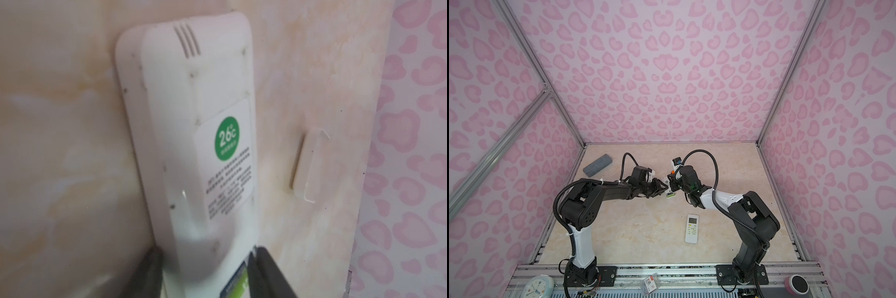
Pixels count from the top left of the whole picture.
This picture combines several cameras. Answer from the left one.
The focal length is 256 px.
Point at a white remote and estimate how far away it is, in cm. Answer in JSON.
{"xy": [196, 141], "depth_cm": 7.7}
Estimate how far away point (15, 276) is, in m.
0.063
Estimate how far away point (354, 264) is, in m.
0.645
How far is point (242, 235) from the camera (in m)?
0.109
